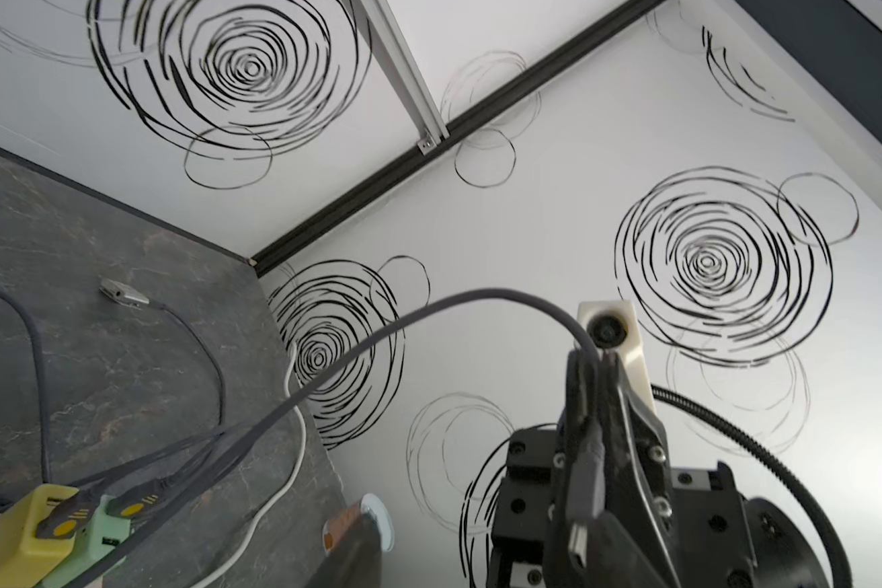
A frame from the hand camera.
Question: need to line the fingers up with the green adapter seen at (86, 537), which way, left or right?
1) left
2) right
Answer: 1) left

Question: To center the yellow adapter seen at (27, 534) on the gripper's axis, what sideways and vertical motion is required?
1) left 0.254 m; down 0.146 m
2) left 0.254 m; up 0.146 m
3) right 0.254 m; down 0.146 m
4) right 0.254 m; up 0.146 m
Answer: 1) left 0.254 m; down 0.146 m

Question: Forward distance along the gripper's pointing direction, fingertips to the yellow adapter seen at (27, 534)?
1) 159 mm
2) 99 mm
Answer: 2) 99 mm

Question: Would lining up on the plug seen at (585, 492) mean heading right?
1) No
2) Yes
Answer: 2) Yes

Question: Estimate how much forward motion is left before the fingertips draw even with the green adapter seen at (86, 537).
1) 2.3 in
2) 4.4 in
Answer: 2) 4.4 in

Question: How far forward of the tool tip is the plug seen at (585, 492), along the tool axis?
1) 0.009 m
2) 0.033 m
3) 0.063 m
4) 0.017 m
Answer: 2) 0.033 m

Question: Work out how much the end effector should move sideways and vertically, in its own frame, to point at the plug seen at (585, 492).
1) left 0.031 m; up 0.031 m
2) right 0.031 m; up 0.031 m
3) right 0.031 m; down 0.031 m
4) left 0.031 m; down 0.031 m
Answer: 3) right 0.031 m; down 0.031 m

